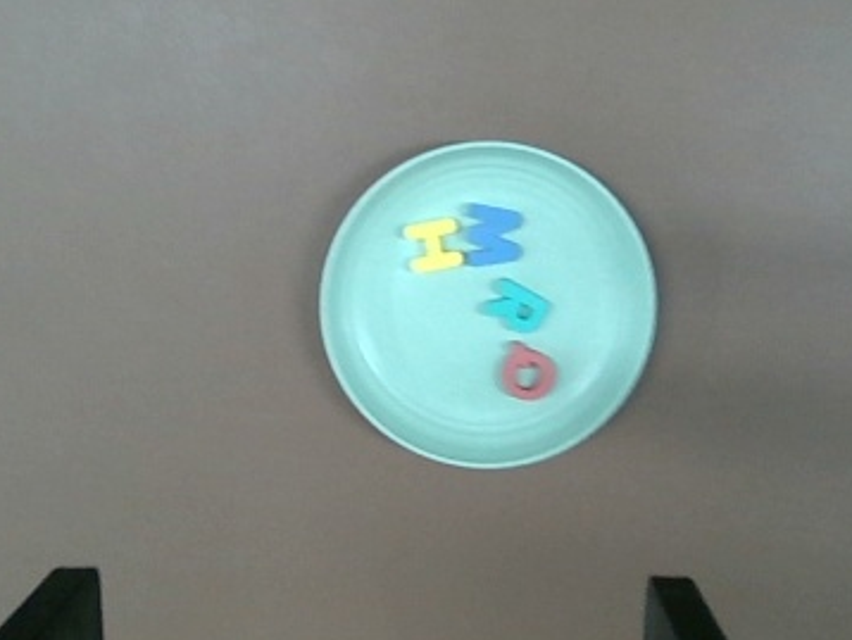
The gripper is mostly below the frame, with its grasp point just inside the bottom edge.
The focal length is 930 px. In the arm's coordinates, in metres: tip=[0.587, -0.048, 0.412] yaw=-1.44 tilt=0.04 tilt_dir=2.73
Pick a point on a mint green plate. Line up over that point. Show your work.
Mint green plate: pixel (434, 369)
Going straight down, the gripper lands at: (430, 294)
Error right in the picture ≈ 0.001 m
Error up in the picture ≈ -0.049 m
Picture right, in the arm's axes = (cos(yaw), sin(yaw)) = (cos(-1.44), sin(-1.44)) = (0.130, -0.991)
Picture up, in the arm's axes = (-sin(yaw), cos(yaw)) = (0.991, 0.130)
Move = error right * picture right + error up * picture up = 0.001 * (0.130, -0.991) + (-0.049) * (0.991, 0.130) = (-0.048, -0.007) m
New position = tip + move = (0.587, -0.048) + (-0.048, -0.007) = (0.539, -0.055) m
Length of the move = sqrt((-0.048)^2 + (-0.007)^2) = 0.049 m
Lined up to begin with (within 0.02 m)? 0.049 >= 0.02, so no
